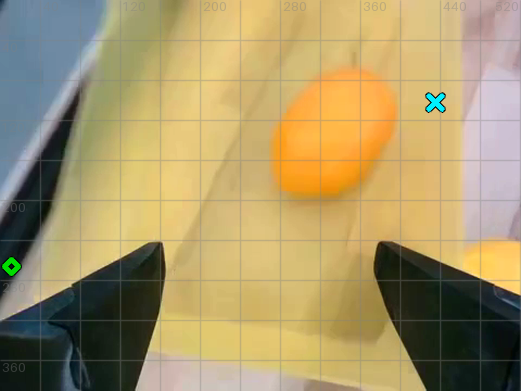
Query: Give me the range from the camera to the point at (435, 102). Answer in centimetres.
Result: 23.7cm
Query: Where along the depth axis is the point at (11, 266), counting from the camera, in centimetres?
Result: 22.5cm
